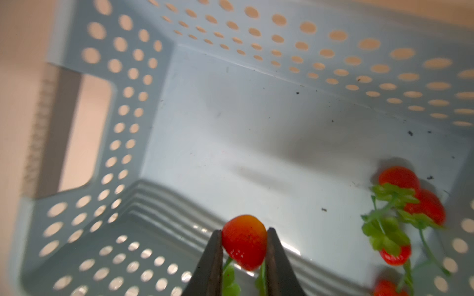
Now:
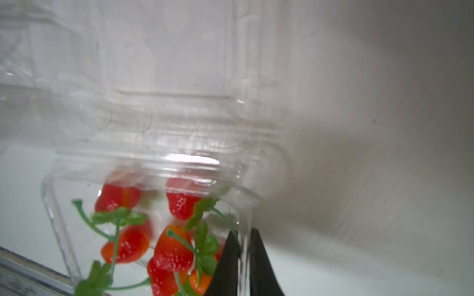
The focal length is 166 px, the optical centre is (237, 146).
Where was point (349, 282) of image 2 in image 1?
out of view
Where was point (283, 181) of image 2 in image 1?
out of view
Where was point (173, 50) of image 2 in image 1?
out of view
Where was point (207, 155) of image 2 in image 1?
out of view
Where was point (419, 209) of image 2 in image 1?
out of view
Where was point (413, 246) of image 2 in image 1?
out of view
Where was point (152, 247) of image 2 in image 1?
out of view
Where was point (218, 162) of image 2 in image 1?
out of view
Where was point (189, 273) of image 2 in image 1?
out of view
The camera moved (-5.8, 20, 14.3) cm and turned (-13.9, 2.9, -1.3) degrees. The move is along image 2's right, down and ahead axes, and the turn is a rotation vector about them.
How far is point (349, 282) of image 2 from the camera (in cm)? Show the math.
Match in image 1: out of view, so can't triangulate
Estimated depth ≈ 10.5 cm
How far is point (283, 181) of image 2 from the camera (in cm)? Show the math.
Match in image 1: out of view, so can't triangulate
Estimated depth ≈ 9.2 cm
